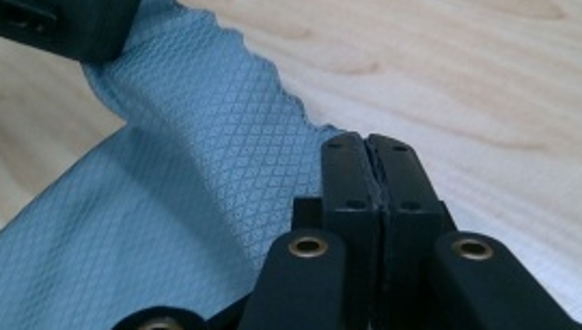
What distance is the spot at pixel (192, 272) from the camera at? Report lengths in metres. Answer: 0.12 metres
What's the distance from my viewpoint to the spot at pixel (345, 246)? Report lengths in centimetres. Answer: 7 centimetres
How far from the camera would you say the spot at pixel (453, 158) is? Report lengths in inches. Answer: 6 inches
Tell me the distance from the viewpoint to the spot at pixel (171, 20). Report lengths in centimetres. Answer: 13 centimetres
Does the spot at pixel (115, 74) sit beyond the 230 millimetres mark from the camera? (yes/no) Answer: No
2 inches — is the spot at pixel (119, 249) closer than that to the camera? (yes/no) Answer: No
